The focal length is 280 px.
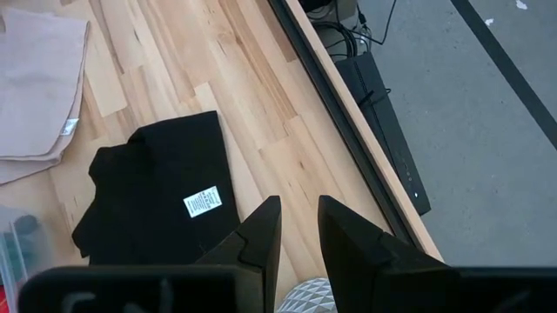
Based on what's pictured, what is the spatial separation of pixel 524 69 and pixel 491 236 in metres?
0.767

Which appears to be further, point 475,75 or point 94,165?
point 475,75

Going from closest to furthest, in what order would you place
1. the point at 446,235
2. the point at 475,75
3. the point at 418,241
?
the point at 418,241
the point at 446,235
the point at 475,75

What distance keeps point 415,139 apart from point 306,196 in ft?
3.324

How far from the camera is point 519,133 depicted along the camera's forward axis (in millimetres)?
1200

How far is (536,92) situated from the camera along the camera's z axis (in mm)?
1234

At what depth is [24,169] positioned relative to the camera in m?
0.392

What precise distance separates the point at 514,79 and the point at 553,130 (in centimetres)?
27.0

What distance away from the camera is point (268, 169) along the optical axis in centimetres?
38.0

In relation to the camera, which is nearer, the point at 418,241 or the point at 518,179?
the point at 418,241

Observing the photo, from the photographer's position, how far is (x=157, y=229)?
1.140 feet

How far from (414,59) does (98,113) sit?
1307mm

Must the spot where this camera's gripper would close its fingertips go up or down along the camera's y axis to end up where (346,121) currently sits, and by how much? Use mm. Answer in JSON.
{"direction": "up", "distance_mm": 69}

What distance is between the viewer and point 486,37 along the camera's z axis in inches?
51.04

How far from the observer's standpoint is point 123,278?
3.5 centimetres

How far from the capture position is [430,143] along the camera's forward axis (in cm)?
120.4

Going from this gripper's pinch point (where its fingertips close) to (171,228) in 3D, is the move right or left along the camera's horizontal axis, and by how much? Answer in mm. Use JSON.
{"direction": "left", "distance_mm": 143}

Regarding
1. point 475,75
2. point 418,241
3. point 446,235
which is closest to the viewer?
point 418,241

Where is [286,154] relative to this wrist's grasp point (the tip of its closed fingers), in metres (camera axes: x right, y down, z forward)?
(0.002, -0.025, 0.273)

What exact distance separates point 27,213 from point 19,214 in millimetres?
11

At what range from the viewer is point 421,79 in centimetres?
126.4

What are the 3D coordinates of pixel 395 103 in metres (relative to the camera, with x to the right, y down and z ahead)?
(0.520, -0.247, 1.241)

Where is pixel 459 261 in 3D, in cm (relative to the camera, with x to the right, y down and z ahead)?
(72.1, 40.5, 110.6)

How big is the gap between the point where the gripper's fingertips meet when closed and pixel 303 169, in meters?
0.270

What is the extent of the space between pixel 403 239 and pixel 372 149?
0.120 meters

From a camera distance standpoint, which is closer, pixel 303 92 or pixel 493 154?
pixel 303 92

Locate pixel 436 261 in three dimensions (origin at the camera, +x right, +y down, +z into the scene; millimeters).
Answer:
(35, 23, 62)
